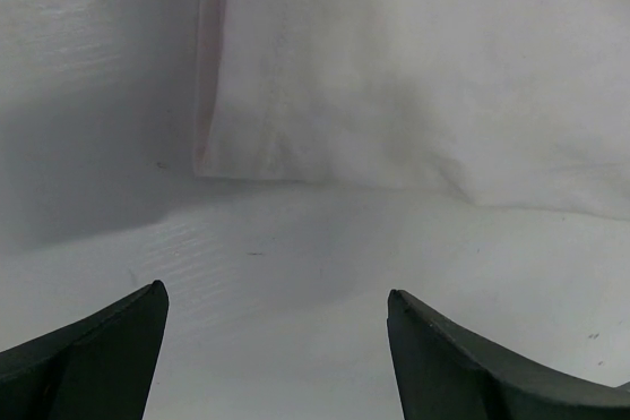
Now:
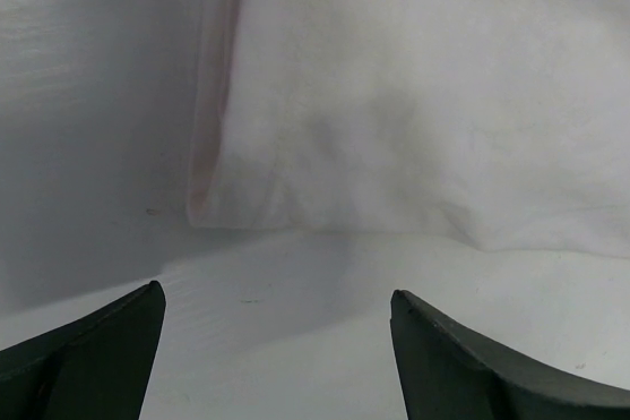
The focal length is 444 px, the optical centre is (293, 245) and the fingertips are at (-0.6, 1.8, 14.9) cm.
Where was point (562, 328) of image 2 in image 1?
[572, 294]
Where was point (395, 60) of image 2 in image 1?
[378, 17]
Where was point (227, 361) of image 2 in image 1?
[236, 311]
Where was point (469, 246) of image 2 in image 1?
[466, 202]
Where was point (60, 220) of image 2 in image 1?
[79, 172]
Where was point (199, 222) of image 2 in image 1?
[201, 172]
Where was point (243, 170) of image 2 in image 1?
[237, 125]
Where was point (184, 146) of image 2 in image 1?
[187, 104]
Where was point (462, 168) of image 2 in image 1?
[450, 122]
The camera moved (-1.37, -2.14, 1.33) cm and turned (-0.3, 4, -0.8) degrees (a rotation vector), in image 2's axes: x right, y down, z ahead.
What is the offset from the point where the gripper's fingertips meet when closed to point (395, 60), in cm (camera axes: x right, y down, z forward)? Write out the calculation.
Match in image 1: (378, 17)
Lens distortion: small
Without the rotation = (378, 17) rotated by (0.3, -4, 0.8) degrees = (350, 18)
Parallax in x = 350 - 395 = -45 px
Pixels from centre = 350 - 293 = 57 px
Depth = (focal length * move right - pixels from centre * move ahead) / parallax = (444 * (-1.37) - 57 * 1.33) / (-45) = (-608.28 - 75.81) / (-45) = -684.09 / (-45) = 15.2 cm
Right of the camera = (x - centre x) * depth / focal length = (395 - 293) * 15.2 / 444 = 3.5 cm
Down from the camera = (y - centre y) * depth / focal length = (60 - 245) * 15.2 / 444 = -6.3 cm
Offset = (right, down, depth) - fingertips = (3.5, -6.3, 15.2) - (-0.6, 1.8, 14.9) = (4.1, -8.1, 0.3) cm
Would closing now pinch that exact spot? no
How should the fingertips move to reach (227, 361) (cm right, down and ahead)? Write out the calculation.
Match in image 1: (236, 311)
Lens distortion: small
Without the rotation = (236, 311) rotated by (0.3, -4, 0.8) degrees = (203, 308)
Parallax in y = 308 - 361 = -53 px
Pixels from centre = 308 - 245 = 63 px
Depth = (focal length * move down - pixels from centre * move ahead) / parallax = (444 * (-2.14) - 63 * 1.33) / (-53) = (-950.16 - 83.79) / (-53) = -1033.95 / (-53) = 19.5 cm
Right of the camera = (x - centre x) * depth / focal length = (227 - 293) * 19.5 / 444 = -2.9 cm
Down from the camera = (y - centre y) * depth / focal length = (361 - 245) * 19.5 / 444 = 5.1 cm
Offset = (right, down, depth) - fingertips = (-2.9, 5.1, 19.5) - (-0.6, 1.8, 14.9) = (-2.3, 3.3, 4.6) cm
Would closing now pinch that exact spot? no
